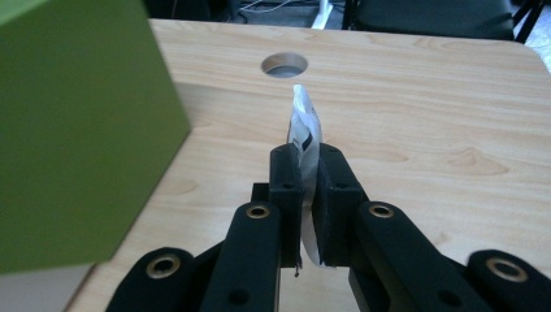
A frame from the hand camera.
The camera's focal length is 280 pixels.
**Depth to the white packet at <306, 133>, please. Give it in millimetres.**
97 millimetres

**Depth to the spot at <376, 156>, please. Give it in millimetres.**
214 millimetres

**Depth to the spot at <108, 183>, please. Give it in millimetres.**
164 millimetres

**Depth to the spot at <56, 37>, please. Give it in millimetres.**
122 millimetres

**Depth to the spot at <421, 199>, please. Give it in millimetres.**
187 millimetres

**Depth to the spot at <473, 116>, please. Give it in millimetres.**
234 millimetres

